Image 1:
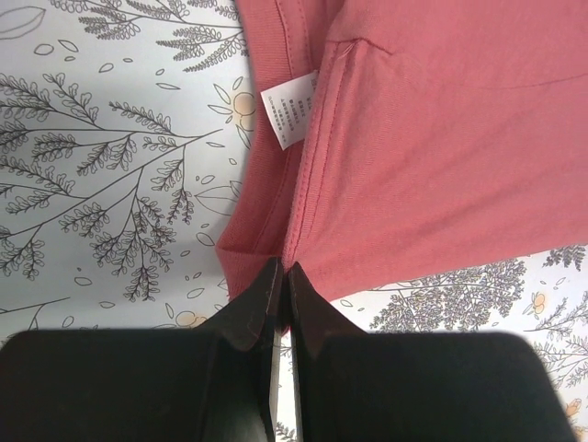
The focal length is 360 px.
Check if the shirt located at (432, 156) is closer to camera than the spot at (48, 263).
no
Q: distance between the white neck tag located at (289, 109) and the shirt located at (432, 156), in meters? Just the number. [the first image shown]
0.076
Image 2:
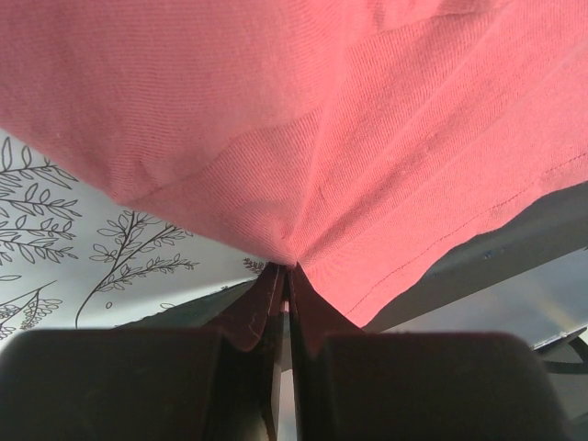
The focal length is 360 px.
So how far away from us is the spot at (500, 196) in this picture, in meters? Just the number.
0.179
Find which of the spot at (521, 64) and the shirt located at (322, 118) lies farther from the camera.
spot at (521, 64)
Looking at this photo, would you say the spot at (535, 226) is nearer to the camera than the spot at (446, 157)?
no
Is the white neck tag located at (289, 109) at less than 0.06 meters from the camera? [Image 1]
no
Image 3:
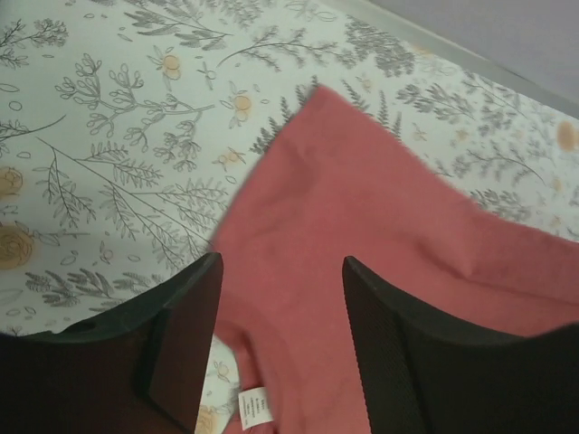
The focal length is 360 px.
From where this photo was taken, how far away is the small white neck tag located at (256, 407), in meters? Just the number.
0.277
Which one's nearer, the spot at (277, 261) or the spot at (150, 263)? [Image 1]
spot at (277, 261)
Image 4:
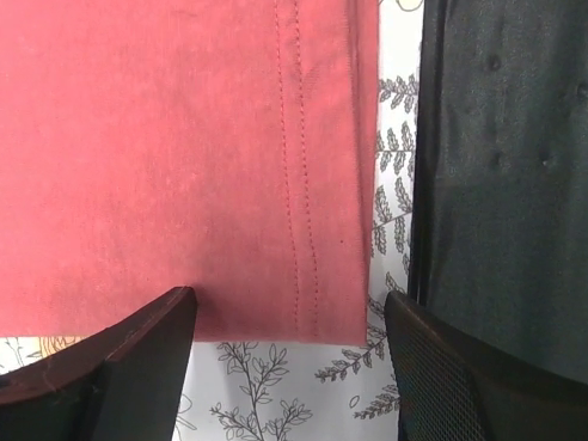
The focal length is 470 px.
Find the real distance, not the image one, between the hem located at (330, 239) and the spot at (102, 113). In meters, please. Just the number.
0.080
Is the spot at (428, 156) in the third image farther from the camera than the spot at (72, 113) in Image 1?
yes
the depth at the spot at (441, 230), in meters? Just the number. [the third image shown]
0.340
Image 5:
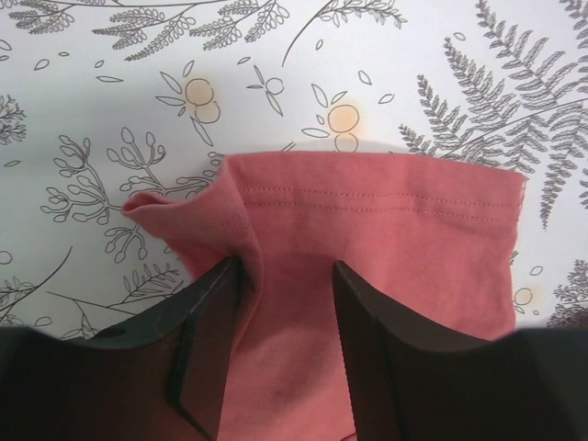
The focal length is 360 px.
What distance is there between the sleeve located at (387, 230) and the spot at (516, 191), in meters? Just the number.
0.059
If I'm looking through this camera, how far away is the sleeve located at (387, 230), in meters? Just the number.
0.154
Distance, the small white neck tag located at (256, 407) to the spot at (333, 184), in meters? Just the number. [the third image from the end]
0.190
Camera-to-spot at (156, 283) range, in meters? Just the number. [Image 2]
0.132
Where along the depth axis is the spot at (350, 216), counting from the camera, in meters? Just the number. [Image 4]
0.140
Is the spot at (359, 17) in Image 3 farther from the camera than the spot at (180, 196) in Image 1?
yes
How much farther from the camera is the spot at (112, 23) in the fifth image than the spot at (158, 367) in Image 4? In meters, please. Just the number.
0.021
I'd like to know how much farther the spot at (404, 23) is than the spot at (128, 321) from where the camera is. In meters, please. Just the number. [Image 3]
0.275
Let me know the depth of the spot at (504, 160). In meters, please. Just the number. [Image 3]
0.402
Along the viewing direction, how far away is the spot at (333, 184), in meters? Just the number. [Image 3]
0.303
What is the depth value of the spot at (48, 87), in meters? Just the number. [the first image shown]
0.137
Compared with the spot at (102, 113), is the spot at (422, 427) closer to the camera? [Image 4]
yes
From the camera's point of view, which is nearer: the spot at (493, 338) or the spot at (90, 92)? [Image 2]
spot at (493, 338)
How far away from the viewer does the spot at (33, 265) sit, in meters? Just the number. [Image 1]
0.152
